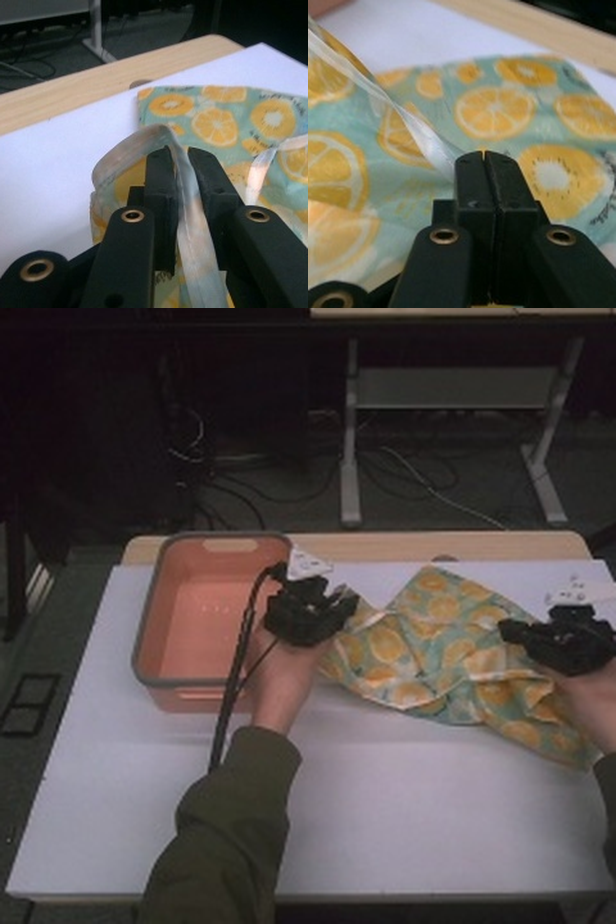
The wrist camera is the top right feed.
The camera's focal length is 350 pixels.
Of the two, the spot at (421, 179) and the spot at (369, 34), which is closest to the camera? spot at (421, 179)
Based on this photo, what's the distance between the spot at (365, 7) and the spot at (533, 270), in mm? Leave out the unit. 358
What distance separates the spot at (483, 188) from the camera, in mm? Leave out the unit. 88
